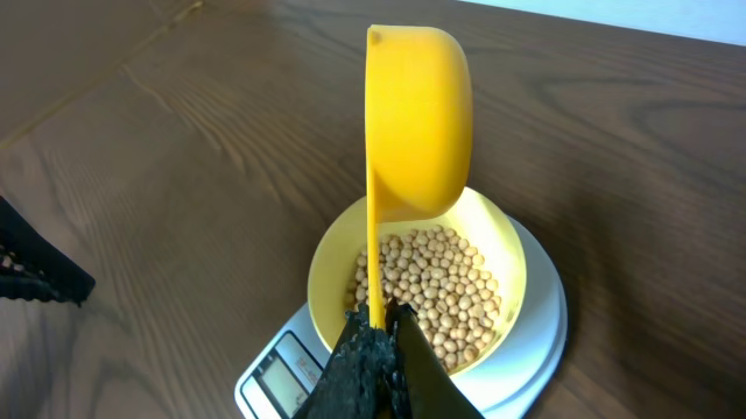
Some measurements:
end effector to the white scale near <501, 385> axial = 7 centimetres
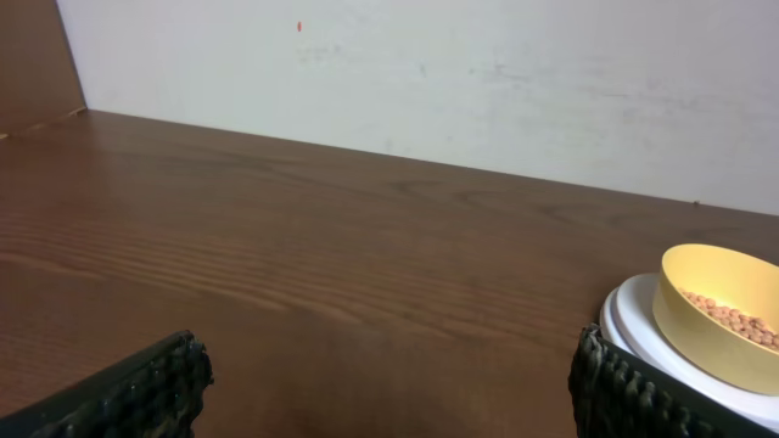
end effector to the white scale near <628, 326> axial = 17 centimetres
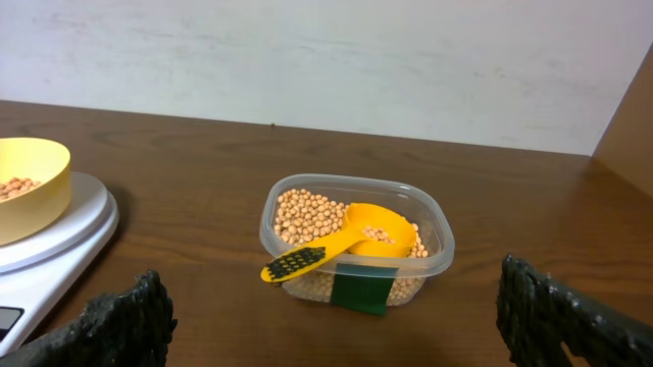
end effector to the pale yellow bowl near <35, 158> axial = 22 centimetres
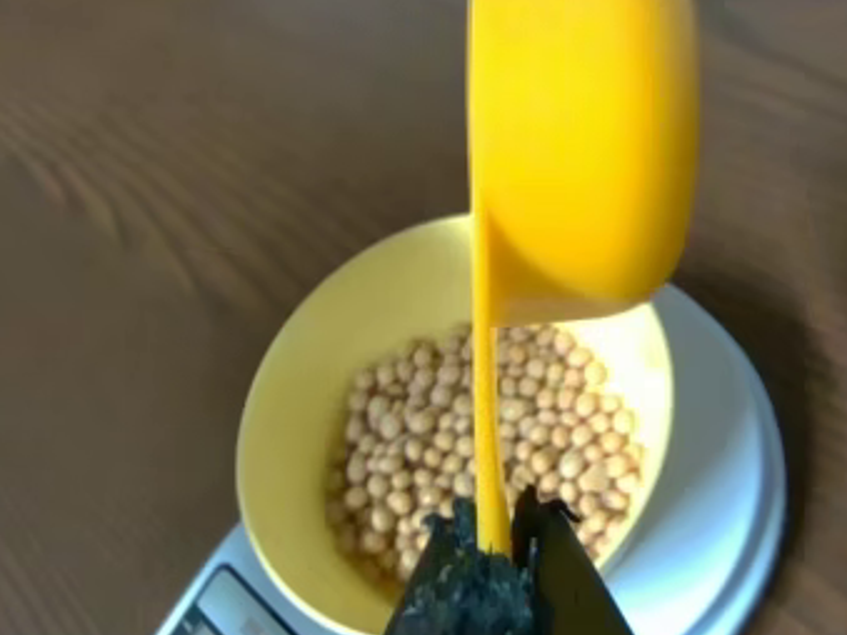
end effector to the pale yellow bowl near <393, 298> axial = 16 centimetres
